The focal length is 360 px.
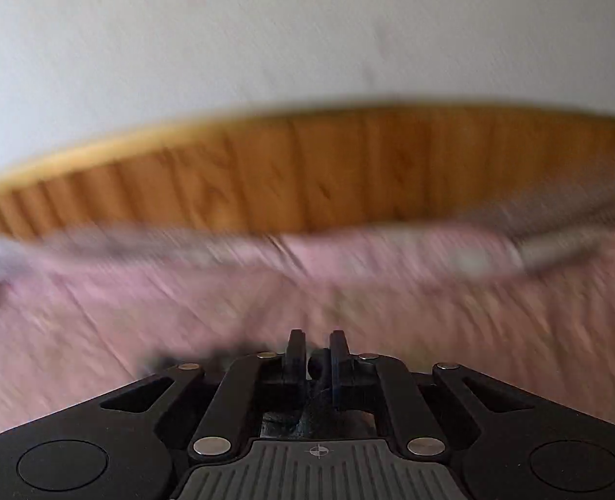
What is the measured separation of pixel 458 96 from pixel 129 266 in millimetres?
504

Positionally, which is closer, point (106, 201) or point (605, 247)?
point (605, 247)

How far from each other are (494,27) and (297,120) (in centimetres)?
24.0

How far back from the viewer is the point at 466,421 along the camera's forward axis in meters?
0.06

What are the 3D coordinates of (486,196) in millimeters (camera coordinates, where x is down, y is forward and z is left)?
(-67, 391, -212)

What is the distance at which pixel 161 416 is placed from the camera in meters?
0.06

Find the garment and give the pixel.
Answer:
(315, 366)

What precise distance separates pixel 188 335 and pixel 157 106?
1.002ft

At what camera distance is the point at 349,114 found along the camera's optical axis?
1.225 ft

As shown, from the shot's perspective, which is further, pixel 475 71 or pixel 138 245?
pixel 138 245

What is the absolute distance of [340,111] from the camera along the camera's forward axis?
14.67 inches

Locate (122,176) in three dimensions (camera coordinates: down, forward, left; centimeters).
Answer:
(-11.1, 47.3, 27.1)

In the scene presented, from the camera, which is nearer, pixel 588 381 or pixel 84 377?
pixel 588 381

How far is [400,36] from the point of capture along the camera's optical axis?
30.9cm

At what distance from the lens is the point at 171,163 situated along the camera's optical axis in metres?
0.45

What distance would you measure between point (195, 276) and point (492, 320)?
413 mm

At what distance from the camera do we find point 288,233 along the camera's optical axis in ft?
1.58

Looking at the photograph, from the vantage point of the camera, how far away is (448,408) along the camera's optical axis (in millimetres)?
73
